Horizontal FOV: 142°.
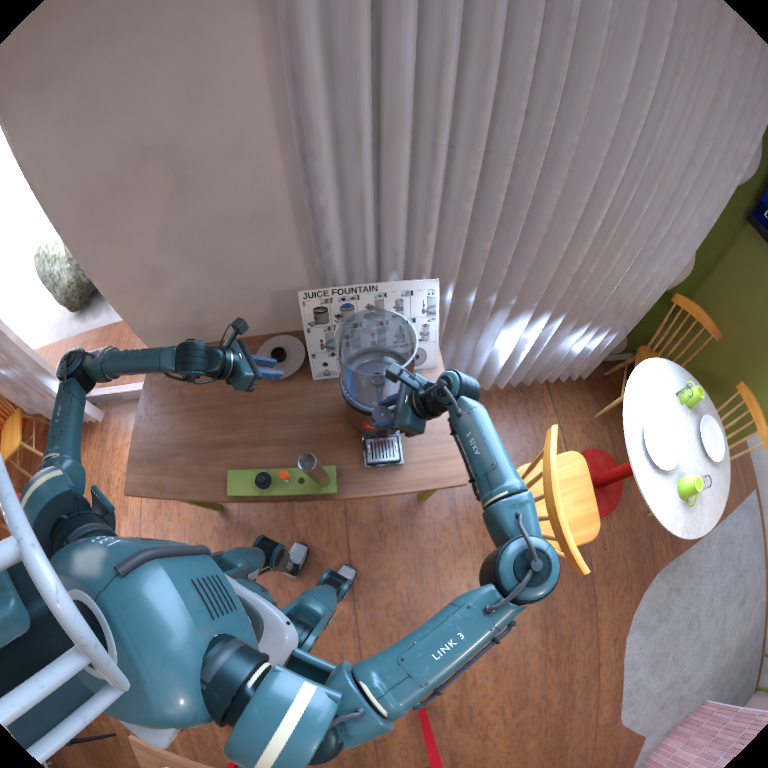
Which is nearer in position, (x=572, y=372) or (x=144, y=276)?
(x=144, y=276)

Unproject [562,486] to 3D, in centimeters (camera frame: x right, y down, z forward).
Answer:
(74.2, 42.6, 108.8)

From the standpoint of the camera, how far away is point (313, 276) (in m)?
1.094

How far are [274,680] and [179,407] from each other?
3.393 feet

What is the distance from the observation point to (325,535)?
55.56 inches

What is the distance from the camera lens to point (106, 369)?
0.425 m

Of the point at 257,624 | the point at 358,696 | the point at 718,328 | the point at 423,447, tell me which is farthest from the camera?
the point at 718,328

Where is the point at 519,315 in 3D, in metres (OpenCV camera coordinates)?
(0.585, -0.296, 1.224)

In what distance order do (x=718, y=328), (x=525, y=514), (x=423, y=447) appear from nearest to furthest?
(x=525, y=514) → (x=423, y=447) → (x=718, y=328)

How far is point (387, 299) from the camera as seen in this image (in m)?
0.895

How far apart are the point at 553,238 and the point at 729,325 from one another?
1.526 m

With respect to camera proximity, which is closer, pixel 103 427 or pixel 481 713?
pixel 481 713

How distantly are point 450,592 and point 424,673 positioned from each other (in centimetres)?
132.7

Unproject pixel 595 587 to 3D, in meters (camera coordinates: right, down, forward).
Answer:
(1.212, 1.166, 1.202)

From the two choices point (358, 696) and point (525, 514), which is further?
point (525, 514)

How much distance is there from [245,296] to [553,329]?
137.1cm

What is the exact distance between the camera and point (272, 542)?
94.1 cm

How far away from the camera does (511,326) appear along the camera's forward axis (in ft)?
4.287

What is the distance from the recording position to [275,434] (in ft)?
3.019

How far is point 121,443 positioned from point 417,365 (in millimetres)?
2091

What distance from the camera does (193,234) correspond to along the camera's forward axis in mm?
822

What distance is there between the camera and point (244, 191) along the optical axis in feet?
2.421

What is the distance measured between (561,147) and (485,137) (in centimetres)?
23.5
